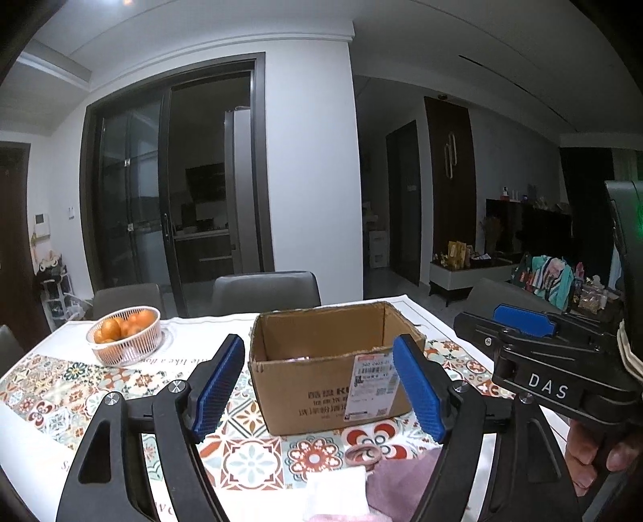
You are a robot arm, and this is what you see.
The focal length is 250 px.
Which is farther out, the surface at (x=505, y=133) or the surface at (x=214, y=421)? The surface at (x=505, y=133).
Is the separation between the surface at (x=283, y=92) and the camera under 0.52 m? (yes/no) No.
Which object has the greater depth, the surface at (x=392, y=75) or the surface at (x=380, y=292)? The surface at (x=380, y=292).
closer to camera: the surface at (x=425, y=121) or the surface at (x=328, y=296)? The surface at (x=328, y=296).
